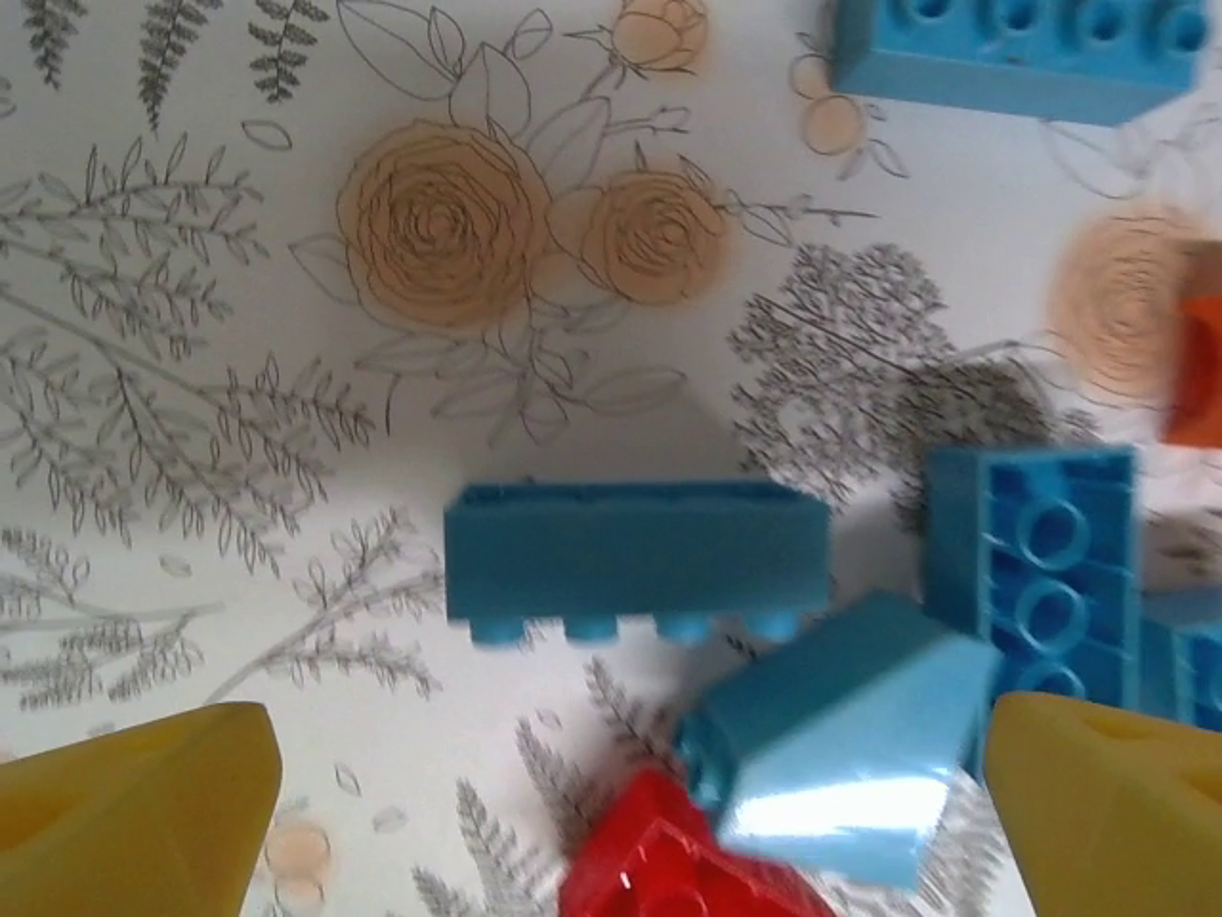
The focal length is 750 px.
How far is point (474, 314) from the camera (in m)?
0.145
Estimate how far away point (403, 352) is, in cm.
14.5
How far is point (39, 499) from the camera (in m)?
0.140
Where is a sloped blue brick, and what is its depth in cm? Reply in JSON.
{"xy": [841, 767], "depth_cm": 12.8}
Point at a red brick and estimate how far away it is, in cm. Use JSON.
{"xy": [688, 870], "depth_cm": 13.7}
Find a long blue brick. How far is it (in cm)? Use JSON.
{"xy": [640, 554], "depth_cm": 12.1}
